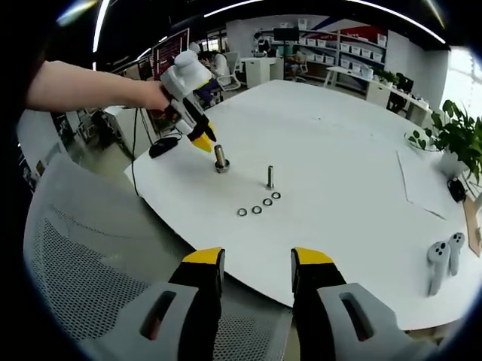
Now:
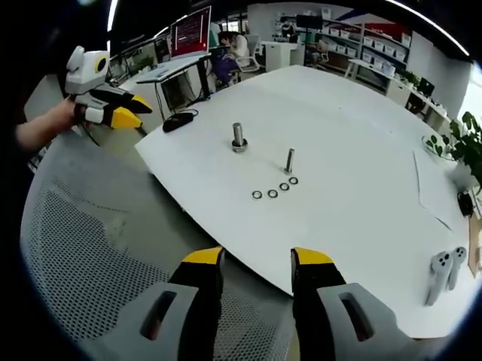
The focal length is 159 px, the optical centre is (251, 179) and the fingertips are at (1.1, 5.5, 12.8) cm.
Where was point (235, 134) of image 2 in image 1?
[217, 156]
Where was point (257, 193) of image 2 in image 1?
[242, 211]
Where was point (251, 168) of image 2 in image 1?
[234, 187]
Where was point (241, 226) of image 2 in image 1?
[229, 242]
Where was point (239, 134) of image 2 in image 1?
[221, 155]
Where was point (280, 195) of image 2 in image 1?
[264, 210]
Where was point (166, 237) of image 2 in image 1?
[160, 256]
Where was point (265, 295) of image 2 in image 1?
[258, 306]
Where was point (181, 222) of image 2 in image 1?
[172, 243]
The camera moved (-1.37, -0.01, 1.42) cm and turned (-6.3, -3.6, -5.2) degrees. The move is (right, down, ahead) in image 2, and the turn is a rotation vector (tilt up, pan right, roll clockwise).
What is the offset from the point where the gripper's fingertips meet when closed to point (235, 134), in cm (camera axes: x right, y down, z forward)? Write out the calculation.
Match in image 1: (217, 156)
Lens distortion: small
With the camera's turn undone = (217, 156) rotated by (6.3, 3.6, 5.2) degrees = (230, 136)
Disparity in x = 230 − 235 = -5 px, too small to triangulate
Depth by eye ≈ 33.3 cm
Right of the camera ≈ -3.6 cm
Down from the camera ≈ -9.7 cm
Offset = (right, down, depth) − fingertips = (-3.6, -9.7, 33.3) − (1.1, 5.5, 12.8) = (-4.7, -15.2, 20.5) cm
Between the fingers? no
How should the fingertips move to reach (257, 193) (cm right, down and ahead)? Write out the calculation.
Match in image 1: (242, 211)
Lens distortion: small
With the camera's turn undone = (242, 211) rotated by (6.3, 3.6, 5.2) degrees = (250, 193)
Disparity in x = 250 − 257 = -7 px, too small to triangulate
Depth by eye ≈ 29.4 cm
Right of the camera = (x − centre x) × depth / focal length = (257 − 251) × 29.4 / 159 = 1.1 cm
Down from the camera = (y − centre y) × depth / focal length = (193 − 179) × 29.4 / 159 = 2.6 cm
Offset = (right, down, depth) − fingertips = (1.1, 2.6, 29.4) − (1.1, 5.5, 12.8) = (0.0, -2.9, 16.6) cm
Between the fingers? no
